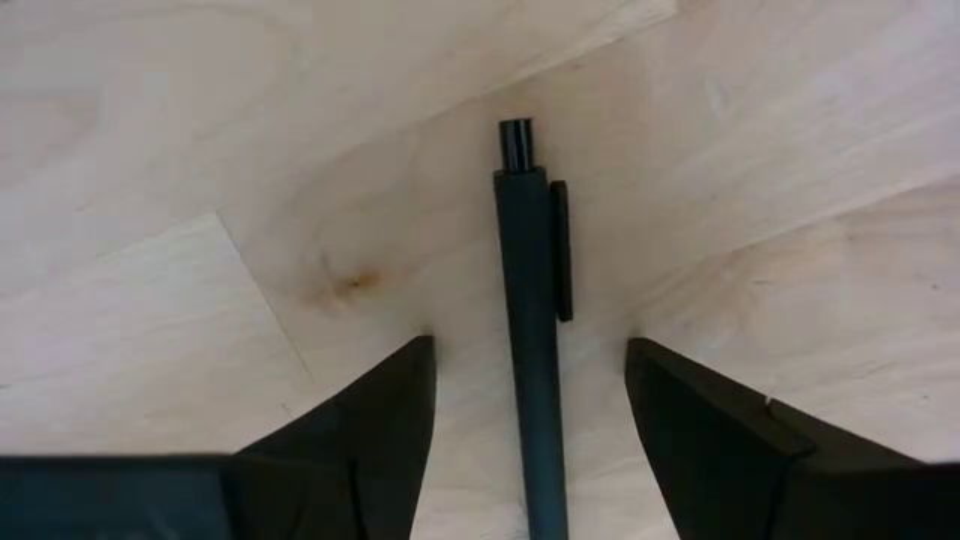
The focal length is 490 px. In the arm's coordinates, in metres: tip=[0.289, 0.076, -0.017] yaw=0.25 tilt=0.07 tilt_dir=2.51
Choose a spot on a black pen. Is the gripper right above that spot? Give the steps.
Black pen: pixel (528, 300)
Going straight down, the gripper lands at: (529, 355)
Error right in the image ≈ -0.001 m
Error up in the image ≈ 0.016 m
Image right, in the arm's axes = (cos(yaw), sin(yaw)) = (cos(0.25), sin(0.25)) = (0.969, 0.247)
Image up, in the arm's axes = (-sin(yaw), cos(yaw)) = (-0.247, 0.969)
Move = error right * image right + error up * image up = -0.001 * (0.969, 0.247) + 0.016 * (-0.247, 0.969) = (-0.005, 0.015) m
Target = tip + move = (0.289, 0.076) + (-0.005, 0.015) = (0.284, 0.091) m
Length of the move = sqrt((-0.005)^2 + 0.015^2) = 0.016 m
Lined up (within 0.02 m)? 0.016 < 0.02, so yes
